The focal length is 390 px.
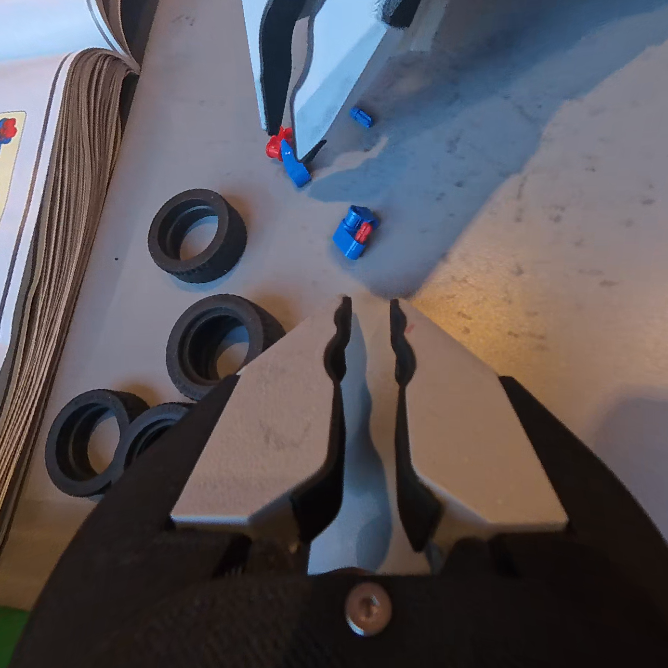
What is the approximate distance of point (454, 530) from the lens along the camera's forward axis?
0.065 m

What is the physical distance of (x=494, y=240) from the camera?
0.489ft

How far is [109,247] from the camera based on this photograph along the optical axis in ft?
0.707

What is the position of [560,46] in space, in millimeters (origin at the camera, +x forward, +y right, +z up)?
(161, 102, 127)

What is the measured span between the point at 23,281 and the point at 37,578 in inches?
5.05

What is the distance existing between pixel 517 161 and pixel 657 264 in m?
0.067

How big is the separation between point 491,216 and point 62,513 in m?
0.221

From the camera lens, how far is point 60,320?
0.671 ft

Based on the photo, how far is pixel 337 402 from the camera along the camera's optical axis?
0.089m

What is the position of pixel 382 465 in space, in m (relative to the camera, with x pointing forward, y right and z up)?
(0.142, 0.020, -0.048)

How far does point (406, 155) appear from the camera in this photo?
173 mm

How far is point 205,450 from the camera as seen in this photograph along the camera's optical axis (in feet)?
0.258

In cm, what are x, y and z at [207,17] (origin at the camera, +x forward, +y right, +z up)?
(24.2, -7.2, 18.8)

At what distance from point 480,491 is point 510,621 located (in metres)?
0.021

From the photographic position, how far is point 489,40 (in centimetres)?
17.4

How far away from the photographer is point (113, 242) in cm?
21.5
